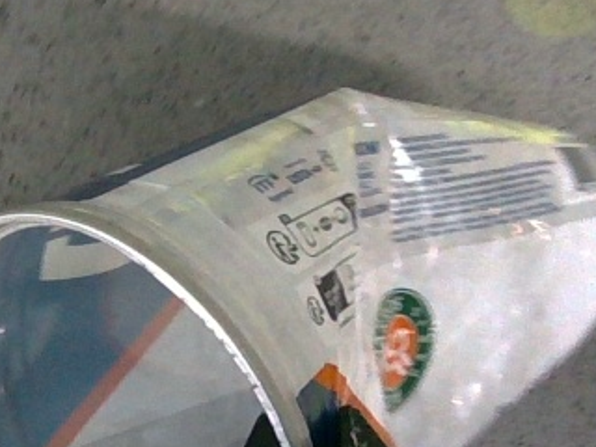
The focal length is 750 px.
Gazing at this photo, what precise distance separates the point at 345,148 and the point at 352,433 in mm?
74

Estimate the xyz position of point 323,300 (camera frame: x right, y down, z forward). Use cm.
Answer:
(0.4, 1.2, 11.6)

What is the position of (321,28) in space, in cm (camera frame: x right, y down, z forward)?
(0.7, -6.7, 26.6)

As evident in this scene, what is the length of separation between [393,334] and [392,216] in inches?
0.96

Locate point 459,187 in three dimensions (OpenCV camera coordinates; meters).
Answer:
(0.037, -0.008, 0.180)

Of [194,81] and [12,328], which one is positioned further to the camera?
[194,81]

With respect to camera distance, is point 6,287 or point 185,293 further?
point 6,287

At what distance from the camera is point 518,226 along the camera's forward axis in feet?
0.637

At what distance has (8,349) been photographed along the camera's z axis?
0.452ft

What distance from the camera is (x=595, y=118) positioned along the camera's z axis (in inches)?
14.10

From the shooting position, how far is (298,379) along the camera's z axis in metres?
0.094

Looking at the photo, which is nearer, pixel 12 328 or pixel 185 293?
pixel 185 293

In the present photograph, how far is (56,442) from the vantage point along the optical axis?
143 mm

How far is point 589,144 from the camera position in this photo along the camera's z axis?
0.353m

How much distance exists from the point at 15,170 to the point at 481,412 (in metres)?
0.133

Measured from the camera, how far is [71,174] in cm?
20.2

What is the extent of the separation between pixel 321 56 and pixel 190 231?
17.5 cm

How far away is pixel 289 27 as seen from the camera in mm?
258

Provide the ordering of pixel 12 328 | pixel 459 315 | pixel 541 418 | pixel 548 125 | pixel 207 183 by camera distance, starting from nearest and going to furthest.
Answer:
1. pixel 207 183
2. pixel 12 328
3. pixel 459 315
4. pixel 541 418
5. pixel 548 125

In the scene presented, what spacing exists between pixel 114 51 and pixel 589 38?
24.1cm

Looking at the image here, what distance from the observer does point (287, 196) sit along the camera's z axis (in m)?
0.124

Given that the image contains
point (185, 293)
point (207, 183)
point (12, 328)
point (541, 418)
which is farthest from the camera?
point (541, 418)

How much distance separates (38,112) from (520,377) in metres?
0.145
